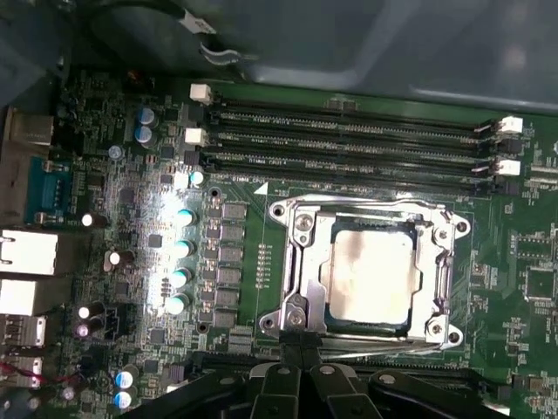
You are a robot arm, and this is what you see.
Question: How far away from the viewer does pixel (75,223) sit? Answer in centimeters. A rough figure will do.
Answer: ~17 cm.

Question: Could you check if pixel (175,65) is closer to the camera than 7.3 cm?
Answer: Nope.

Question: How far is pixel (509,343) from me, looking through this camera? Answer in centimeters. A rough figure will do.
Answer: ~18 cm.

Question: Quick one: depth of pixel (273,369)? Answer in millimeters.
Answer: ~111 mm.

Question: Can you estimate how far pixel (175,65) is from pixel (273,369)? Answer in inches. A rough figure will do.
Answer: ~6 in.

